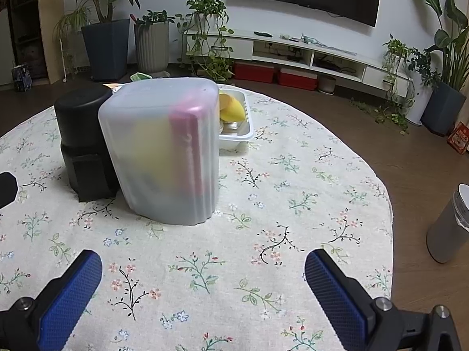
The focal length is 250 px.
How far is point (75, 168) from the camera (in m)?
0.244
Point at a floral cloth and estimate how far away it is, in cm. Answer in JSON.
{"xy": [202, 324], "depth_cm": 17.3}
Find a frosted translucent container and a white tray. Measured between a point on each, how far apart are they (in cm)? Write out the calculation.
Frosted translucent container: pixel (160, 126), depth ≈ 18.6 cm
White tray: pixel (229, 142), depth ≈ 33.8 cm
Difference across the image ≈ 7.1 cm
Depth difference = 33.8 − 18.6 = 15.2 cm
Distance = √(difference across the image² + depth difference²) = √(7.1² + 15.2²) = 16.8 cm
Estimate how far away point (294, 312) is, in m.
0.178
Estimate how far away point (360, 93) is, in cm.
186.1
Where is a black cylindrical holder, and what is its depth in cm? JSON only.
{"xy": [90, 171], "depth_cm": 24.8}
